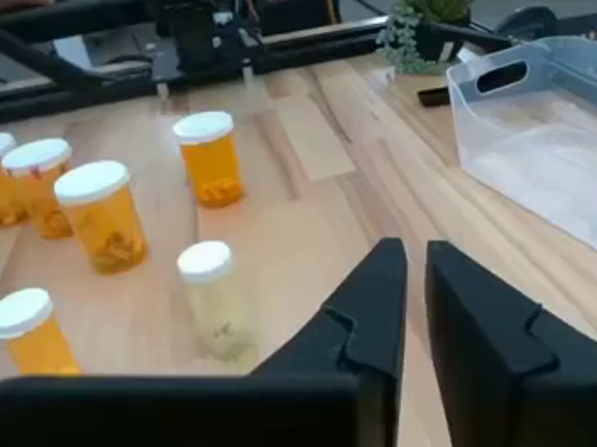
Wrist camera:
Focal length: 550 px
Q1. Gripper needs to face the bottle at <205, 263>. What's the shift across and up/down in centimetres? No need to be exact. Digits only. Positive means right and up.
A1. [-9, -9]

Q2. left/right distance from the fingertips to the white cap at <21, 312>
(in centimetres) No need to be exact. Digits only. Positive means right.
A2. -18

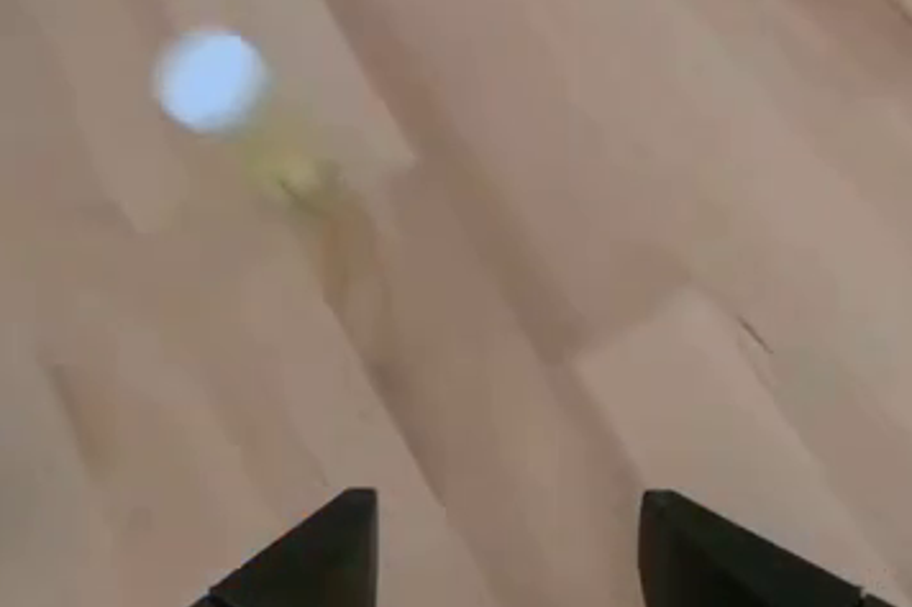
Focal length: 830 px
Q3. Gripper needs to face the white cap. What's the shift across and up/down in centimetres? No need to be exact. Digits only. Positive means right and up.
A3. [-7, 6]

